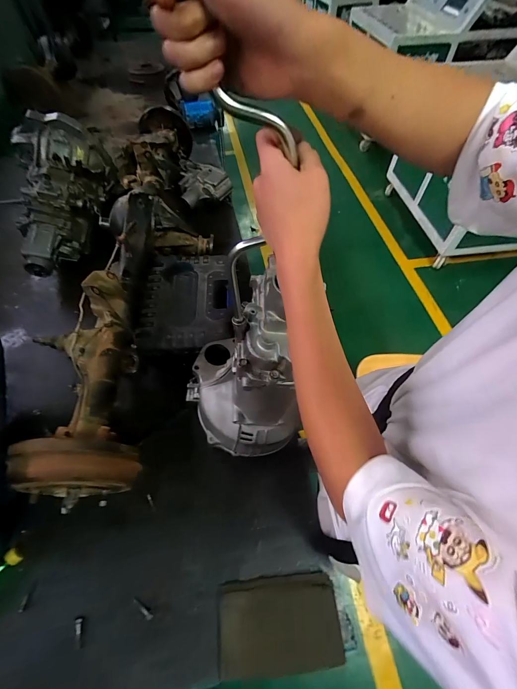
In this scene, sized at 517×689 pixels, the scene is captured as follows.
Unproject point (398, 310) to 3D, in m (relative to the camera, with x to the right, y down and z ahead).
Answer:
(1.004, -0.243, 2.097)

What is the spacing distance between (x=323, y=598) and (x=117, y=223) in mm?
1078

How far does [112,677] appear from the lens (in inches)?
20.09

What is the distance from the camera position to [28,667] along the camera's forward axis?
0.520 meters

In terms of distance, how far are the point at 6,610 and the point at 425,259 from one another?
2460 millimetres

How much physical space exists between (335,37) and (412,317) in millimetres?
2130

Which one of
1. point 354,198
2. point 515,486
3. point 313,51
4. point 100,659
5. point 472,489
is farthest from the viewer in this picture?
point 354,198

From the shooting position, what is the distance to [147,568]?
617mm

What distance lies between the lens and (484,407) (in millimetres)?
231

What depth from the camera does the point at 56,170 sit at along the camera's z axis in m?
1.032

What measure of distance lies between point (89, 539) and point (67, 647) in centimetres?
16.5

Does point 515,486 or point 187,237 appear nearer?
point 515,486

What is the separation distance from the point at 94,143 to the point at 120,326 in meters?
0.865

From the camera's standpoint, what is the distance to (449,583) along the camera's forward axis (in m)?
0.165

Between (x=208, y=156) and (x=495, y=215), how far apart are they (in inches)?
60.93

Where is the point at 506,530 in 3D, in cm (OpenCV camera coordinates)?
(13.8, 10.3, 16.3)

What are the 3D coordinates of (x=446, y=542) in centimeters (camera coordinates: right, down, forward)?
(11.4, 12.0, 17.8)

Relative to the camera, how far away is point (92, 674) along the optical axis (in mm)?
510

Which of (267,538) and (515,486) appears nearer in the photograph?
(515,486)

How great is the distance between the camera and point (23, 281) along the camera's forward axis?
1.035 m

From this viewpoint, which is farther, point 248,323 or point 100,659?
point 100,659

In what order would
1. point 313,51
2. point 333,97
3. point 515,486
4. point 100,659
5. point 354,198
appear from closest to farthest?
1. point 515,486
2. point 313,51
3. point 333,97
4. point 100,659
5. point 354,198

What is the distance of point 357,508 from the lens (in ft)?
0.790
